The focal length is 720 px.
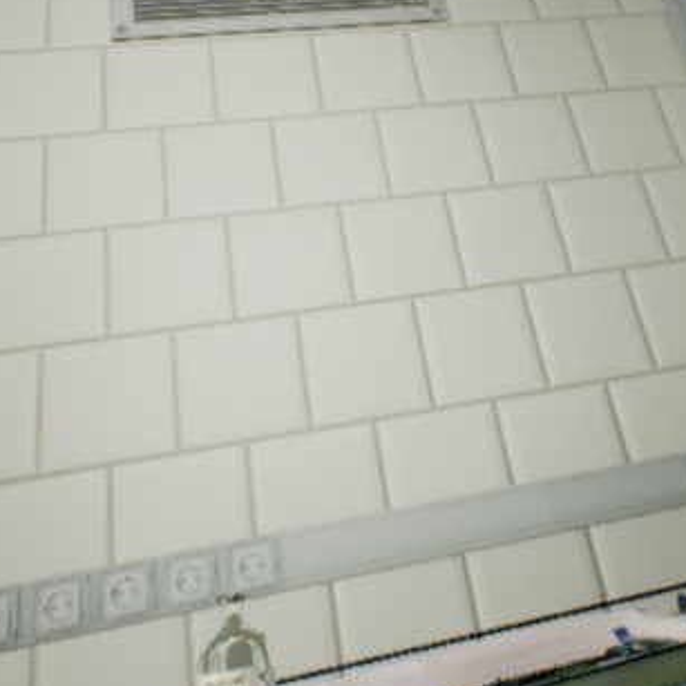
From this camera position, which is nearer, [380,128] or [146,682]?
[146,682]

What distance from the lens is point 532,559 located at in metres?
1.39

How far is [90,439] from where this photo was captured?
1.45 meters

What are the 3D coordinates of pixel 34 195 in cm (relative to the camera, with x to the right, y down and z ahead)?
(-66, -33, 161)

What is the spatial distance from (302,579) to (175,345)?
521 mm

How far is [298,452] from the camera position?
4.75 feet

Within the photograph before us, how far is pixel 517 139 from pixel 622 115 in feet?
0.99

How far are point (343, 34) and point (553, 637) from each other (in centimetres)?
145

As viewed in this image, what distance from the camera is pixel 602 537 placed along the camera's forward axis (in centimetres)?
140

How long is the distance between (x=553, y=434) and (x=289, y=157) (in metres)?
0.86

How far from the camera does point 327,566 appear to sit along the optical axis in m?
1.35

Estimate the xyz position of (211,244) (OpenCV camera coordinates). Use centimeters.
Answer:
(-28, -22, 158)

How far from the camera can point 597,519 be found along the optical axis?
1.37 metres

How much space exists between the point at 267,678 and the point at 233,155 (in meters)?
1.06

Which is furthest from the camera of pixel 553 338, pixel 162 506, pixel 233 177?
pixel 233 177

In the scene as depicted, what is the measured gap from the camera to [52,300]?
1.54 meters

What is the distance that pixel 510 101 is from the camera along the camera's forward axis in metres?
1.72

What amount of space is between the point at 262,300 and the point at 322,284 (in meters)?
0.13

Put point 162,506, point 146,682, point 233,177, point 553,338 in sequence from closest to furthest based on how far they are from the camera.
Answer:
point 146,682
point 162,506
point 553,338
point 233,177

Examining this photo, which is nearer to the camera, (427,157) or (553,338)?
(553,338)

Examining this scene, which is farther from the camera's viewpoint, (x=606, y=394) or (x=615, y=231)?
(x=615, y=231)

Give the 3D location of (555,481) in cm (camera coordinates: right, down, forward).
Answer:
(42, 26, 139)

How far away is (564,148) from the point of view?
168 centimetres
